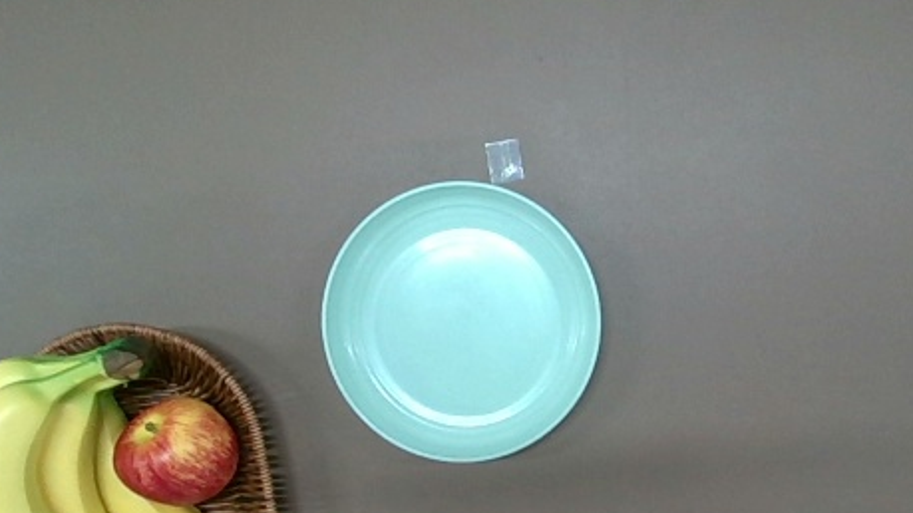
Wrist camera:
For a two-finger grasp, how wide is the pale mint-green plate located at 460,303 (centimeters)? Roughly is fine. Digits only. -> 20
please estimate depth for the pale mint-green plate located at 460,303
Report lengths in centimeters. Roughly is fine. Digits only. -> 56
